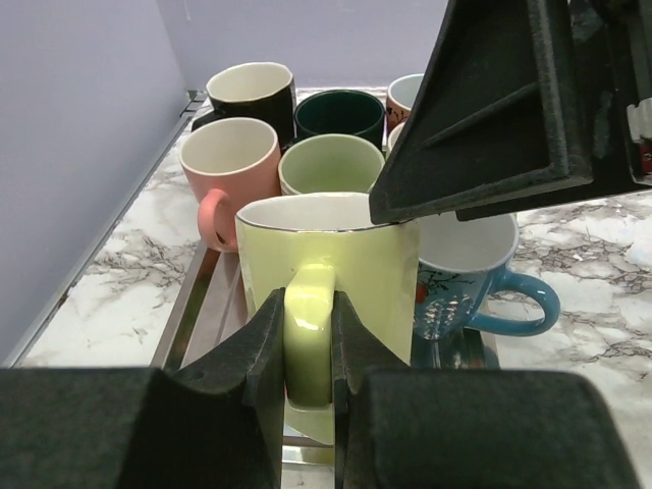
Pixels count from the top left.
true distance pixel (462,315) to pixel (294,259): 165 mm
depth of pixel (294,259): 152 mm
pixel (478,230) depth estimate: 274 mm
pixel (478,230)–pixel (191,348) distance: 238 mm
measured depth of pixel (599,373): 289 mm
